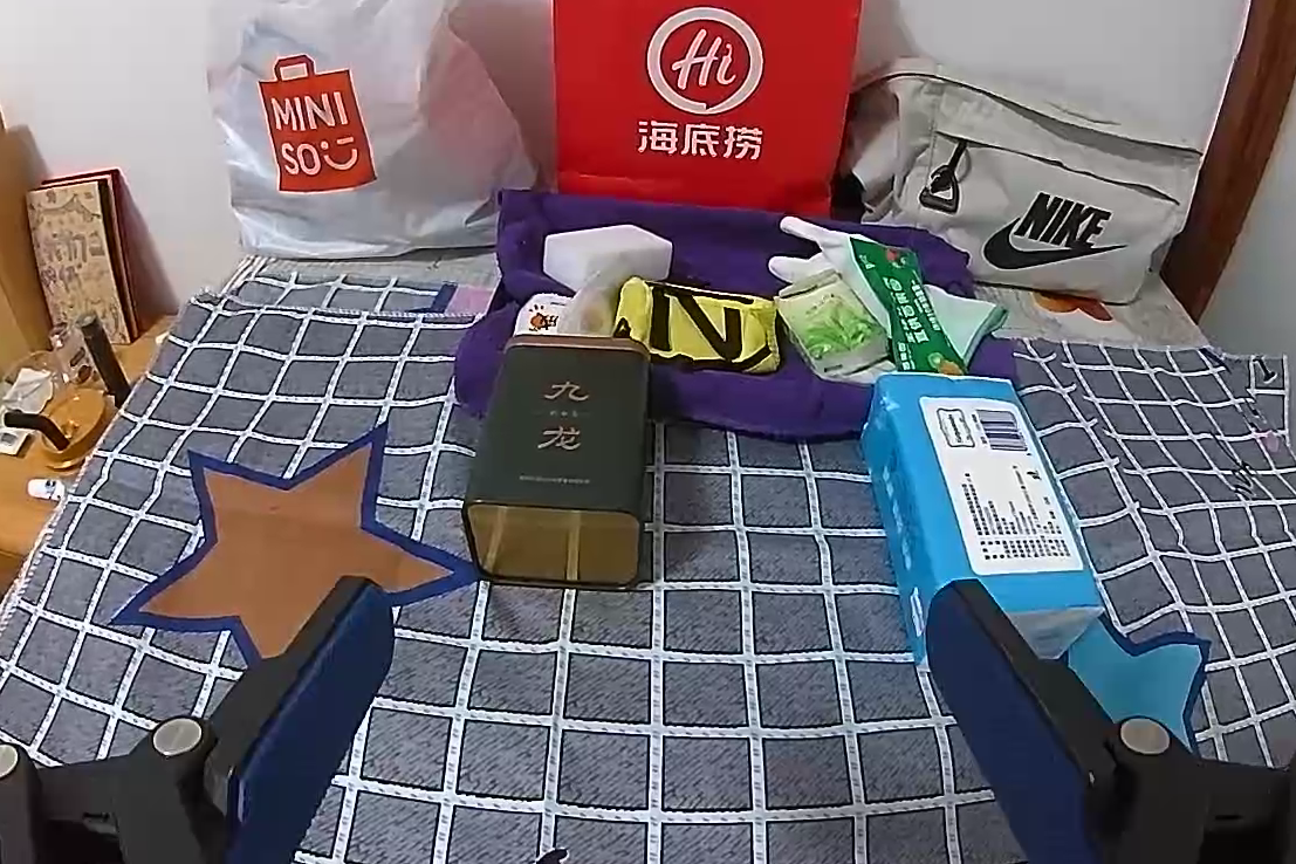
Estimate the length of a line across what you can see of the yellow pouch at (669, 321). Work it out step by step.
Actual span: about 11.4 cm
Edges: (608, 312), (779, 340)
Span in the image = sqrt((779 - 608)^2 + (340 - 312)^2) = 173 px
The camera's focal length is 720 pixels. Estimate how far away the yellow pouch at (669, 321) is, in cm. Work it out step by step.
Distance from the camera = focal length * actual span / span in the image = 720 * 11.4 / 173 = 47.4 cm
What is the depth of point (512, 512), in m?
0.305
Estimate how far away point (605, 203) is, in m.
0.560
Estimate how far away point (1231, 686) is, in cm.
28.7
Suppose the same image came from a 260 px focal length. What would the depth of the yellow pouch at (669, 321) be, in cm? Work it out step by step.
Distance from the camera = focal length * actual span / span in the image = 260 * 11.4 / 173 = 17.1 cm
